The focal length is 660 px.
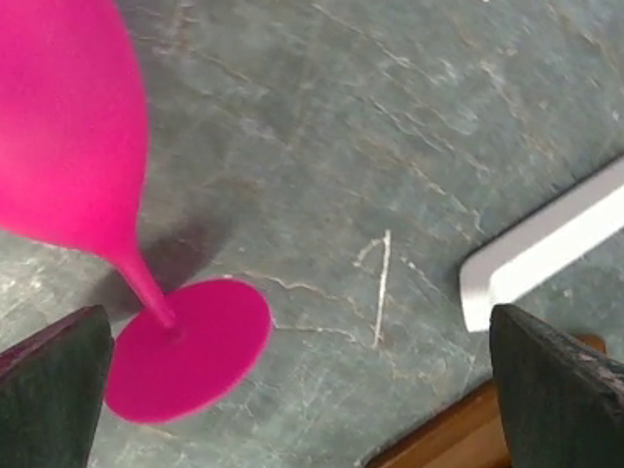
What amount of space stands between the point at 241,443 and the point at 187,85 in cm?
18.9

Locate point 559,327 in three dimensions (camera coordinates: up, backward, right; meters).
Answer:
(-0.061, -0.428, 0.161)

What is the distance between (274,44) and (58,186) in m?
0.126

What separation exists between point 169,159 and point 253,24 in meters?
0.065

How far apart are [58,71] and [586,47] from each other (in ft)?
0.934

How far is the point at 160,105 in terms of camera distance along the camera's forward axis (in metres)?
0.263

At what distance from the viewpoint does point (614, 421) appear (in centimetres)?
8.8

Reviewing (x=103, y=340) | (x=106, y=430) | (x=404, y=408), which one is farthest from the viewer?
(x=404, y=408)

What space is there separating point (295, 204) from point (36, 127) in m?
0.152

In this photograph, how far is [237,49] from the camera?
268 mm

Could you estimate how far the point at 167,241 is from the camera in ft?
0.937

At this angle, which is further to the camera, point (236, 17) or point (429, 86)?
point (429, 86)

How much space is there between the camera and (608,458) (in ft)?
0.294

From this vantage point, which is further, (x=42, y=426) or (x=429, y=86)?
(x=429, y=86)

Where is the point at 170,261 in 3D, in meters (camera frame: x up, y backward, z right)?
(-0.012, -0.290, -0.062)

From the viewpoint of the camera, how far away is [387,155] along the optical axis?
0.319 metres

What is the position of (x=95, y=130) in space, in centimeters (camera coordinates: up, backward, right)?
(2.9, -18.4, -6.1)

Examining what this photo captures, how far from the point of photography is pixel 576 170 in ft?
1.249

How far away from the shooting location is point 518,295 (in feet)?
1.186

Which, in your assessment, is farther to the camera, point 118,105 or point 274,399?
point 274,399

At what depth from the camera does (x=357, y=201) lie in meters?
0.322

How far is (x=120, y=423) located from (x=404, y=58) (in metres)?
0.216

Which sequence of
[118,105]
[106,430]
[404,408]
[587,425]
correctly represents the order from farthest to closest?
[404,408] > [106,430] > [118,105] > [587,425]
